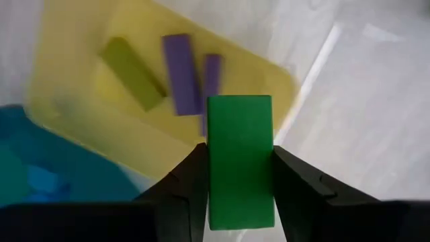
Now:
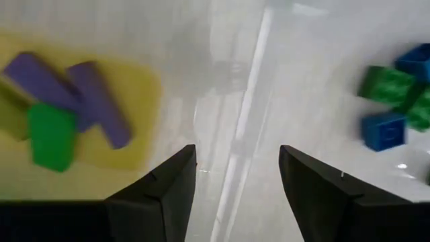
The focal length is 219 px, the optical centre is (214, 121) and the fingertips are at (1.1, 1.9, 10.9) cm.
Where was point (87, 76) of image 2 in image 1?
[216, 67]
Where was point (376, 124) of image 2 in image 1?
out of view
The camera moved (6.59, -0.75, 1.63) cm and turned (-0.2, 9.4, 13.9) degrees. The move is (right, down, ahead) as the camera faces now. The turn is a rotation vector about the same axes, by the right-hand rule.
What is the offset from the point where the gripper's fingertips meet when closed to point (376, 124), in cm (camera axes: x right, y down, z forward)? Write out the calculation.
Match in image 1: out of view, so can't triangulate
Depth by eye: about 21.5 cm
Right of the camera: about 16.1 cm
Down from the camera: about 0.2 cm
From the fingertips = (right, down, depth) - fingertips = (16.1, 0.2, 21.5) - (1.1, 1.9, 10.9) = (15.0, -1.7, 10.6) cm
If I closed now, would that point be between the fingertips? no
